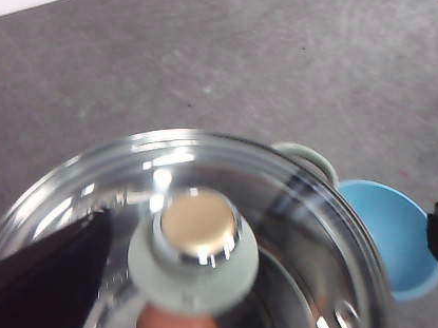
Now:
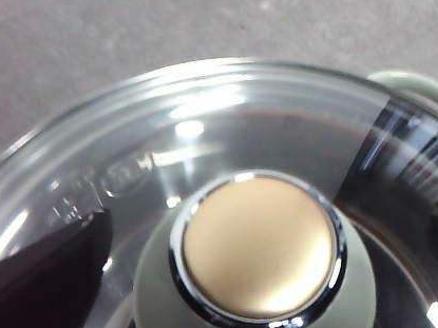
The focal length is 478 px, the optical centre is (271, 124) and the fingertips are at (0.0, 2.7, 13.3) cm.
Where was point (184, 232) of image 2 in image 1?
[161, 217]
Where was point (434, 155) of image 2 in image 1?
[306, 196]
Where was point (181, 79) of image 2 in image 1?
[150, 142]
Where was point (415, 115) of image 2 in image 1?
[298, 171]
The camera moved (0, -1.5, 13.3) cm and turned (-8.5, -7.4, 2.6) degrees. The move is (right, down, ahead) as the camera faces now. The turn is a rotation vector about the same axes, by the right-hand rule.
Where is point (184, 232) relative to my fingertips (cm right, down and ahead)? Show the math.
Match in image 1: (161, 217)
Lens distortion: small
Without the rotation = (161, 217) rotated by (8.5, 7.4, -2.6) degrees = (228, 147)
Shift in y = 147 - 232 = -85 px
Pixels from centre = 147 - 124 = 23 px
Depth = (focal length · move down - pixels from centre · move ahead) / shift = (478 · (-1.5) - 23 · 13.3) / (-85) = (-717 - 305.9) / (-85) = -1022.9 / (-85) = 12.0 cm
Right of the camera = (x - centre x) · depth / focal length = (184 - 271) · 12.0 / 478 = -2.2 cm
Down from the camera = (y - centre y) · depth / focal length = (232 - 124) · 12.0 / 478 = 2.7 cm
From the fingertips = (right, down, depth) - fingertips = (-2.2, 2.7, 12.0) - (0.0, 2.7, 13.3) = (-2.2, 0.0, -1.3) cm
Would the fingertips close on that exact spot? maybe
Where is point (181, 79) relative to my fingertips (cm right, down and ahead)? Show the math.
Match in image 1: (150, 142)
Lens distortion: small
Without the rotation = (150, 142) rotated by (8.5, 7.4, -2.6) degrees = (213, 75)
Shift in x = 213 - 181 = 32 px
Pixels from centre = 213 - 271 = -58 px
Depth = (focal length · move right - pixels from centre · move ahead) / shift = (478 · 0 - (-58) · 13.3) / 32 = (0 - (-771.4)) / 32 = 771.4 / 32 = 24.1 cm
Right of the camera = (x - centre x) · depth / focal length = (181 - 271) · 24.1 / 478 = -4.5 cm
Down from the camera = (y - centre y) · depth / focal length = (79 - 124) · 24.1 / 478 = -2.3 cm
From the fingertips = (right, down, depth) - fingertips = (-4.5, -2.3, 24.1) - (0.0, 2.7, 13.3) = (-4.5, -5.0, 10.8) cm
Would the fingertips close on that exact spot? no
